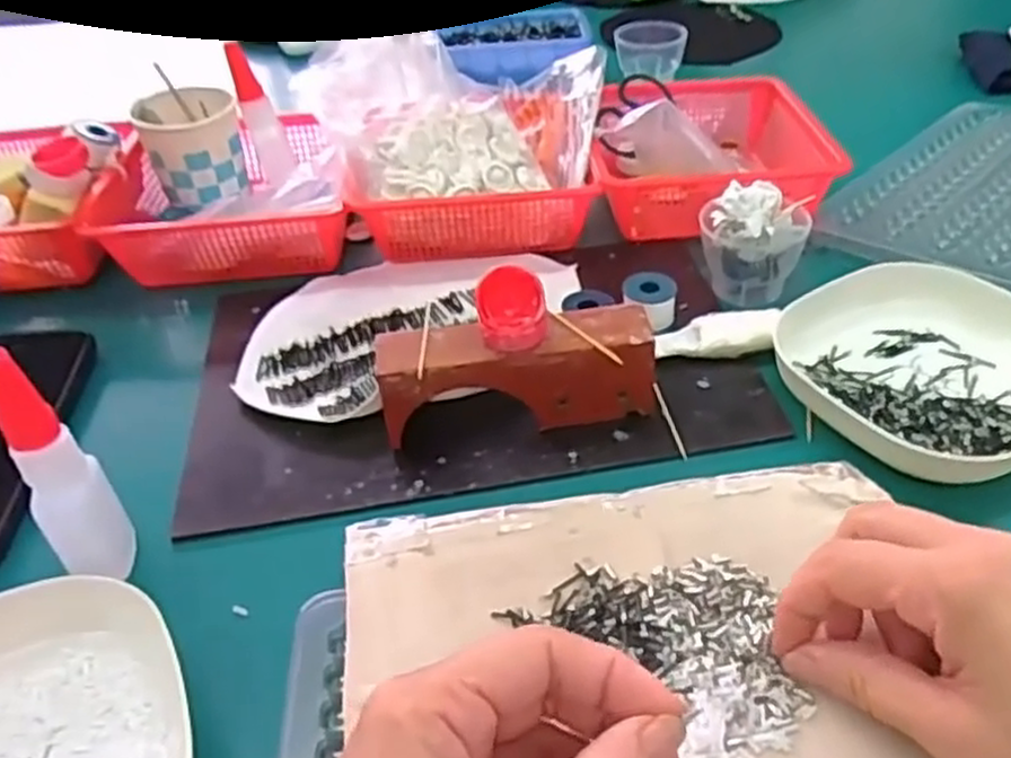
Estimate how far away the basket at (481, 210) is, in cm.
57.5
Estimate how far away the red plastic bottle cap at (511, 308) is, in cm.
40.1
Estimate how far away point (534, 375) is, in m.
0.408
